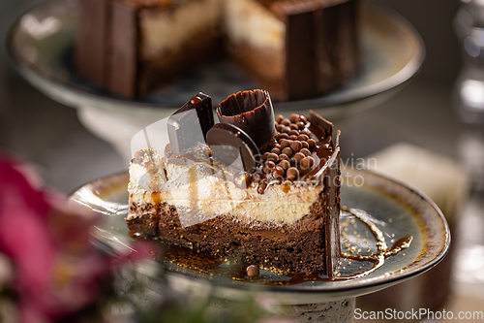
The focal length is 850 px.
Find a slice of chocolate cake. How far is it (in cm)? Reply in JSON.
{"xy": [243, 187], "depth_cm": 43.1}
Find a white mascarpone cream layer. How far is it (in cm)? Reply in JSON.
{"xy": [217, 194], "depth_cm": 44.0}
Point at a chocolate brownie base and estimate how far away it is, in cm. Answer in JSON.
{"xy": [244, 240], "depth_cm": 44.9}
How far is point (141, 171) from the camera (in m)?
0.449
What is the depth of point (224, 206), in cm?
44.3
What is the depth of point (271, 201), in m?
0.435
